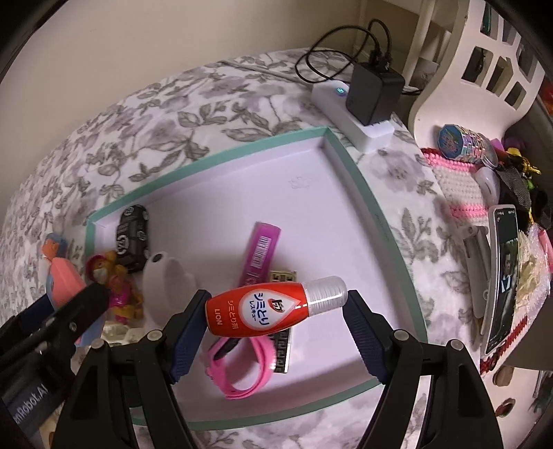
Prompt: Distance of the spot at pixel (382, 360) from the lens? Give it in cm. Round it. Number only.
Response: 6

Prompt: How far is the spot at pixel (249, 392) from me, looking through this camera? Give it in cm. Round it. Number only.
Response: 12

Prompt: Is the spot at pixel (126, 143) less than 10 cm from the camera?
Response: No

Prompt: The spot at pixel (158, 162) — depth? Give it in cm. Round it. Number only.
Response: 23

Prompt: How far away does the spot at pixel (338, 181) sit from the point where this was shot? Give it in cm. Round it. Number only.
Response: 20

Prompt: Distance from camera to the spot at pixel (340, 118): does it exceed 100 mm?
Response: Yes

